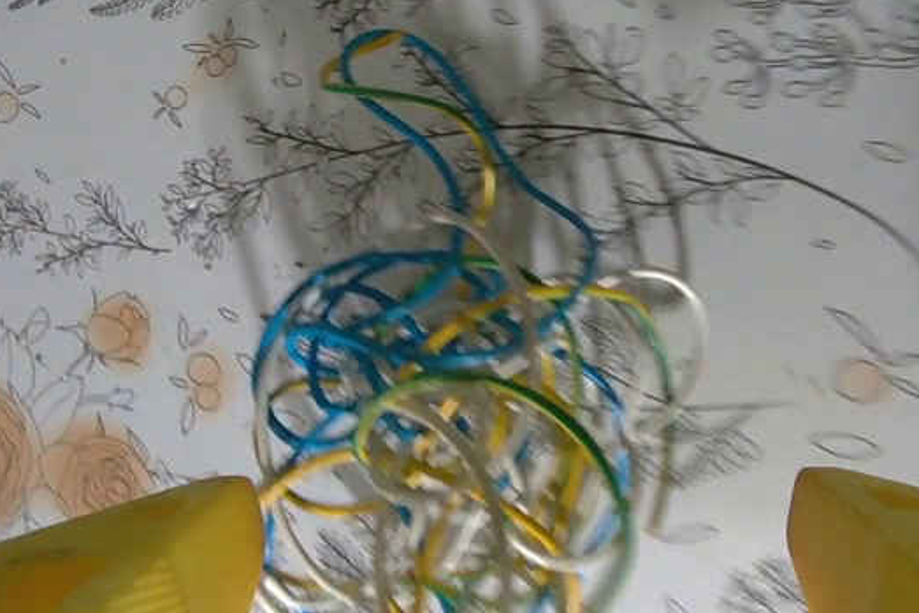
> Would the wallpaper near x=777, y=50 need to be moved right to sit directly in line with the unmoving gripper? True or false?
false
> In this image, which way should the gripper move vertically to get closer to the wallpaper near x=777, y=50? Answer up or down.
up
